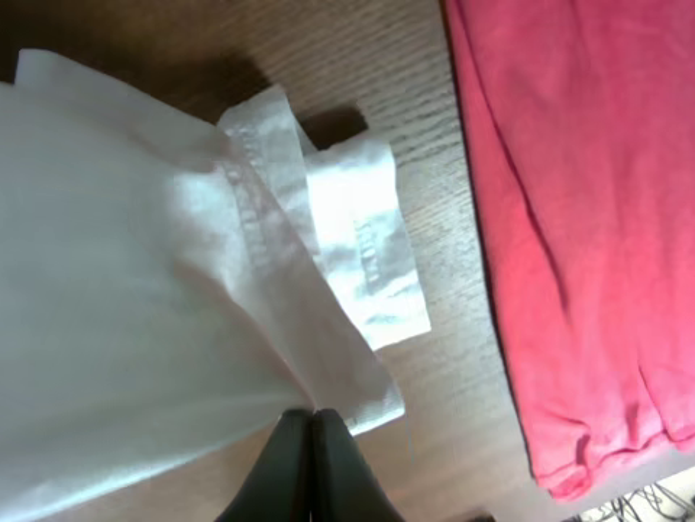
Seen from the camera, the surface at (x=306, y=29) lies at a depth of 0.162 meters.
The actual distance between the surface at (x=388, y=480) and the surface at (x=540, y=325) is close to 0.151 meters.
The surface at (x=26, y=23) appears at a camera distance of 0.140 meters.
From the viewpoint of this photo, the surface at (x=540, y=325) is 0.267 meters away.
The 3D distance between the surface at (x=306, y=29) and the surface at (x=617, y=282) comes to 0.208 meters.
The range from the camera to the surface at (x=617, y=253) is 0.250 meters.
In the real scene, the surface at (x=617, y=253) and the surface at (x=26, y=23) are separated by 0.273 meters, point to point.
